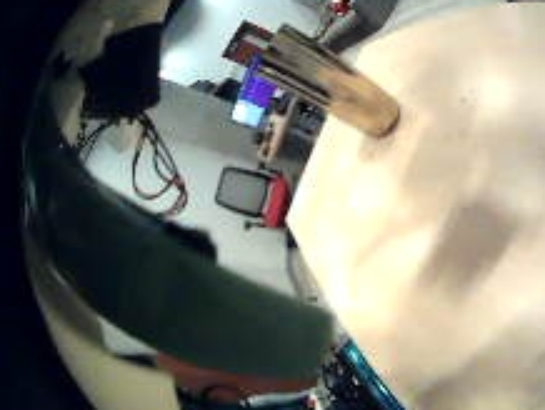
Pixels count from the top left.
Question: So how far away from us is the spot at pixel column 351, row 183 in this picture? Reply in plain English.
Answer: The spot at pixel column 351, row 183 lies at roughly 40 cm from the camera.

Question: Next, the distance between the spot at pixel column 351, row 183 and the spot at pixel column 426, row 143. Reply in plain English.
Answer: distance from the spot at pixel column 351, row 183 to the spot at pixel column 426, row 143 is roughly 20 cm

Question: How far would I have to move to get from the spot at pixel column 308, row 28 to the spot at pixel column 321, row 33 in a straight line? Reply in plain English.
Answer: The 3D distance between the spot at pixel column 308, row 28 and the spot at pixel column 321, row 33 comes to 57 cm.

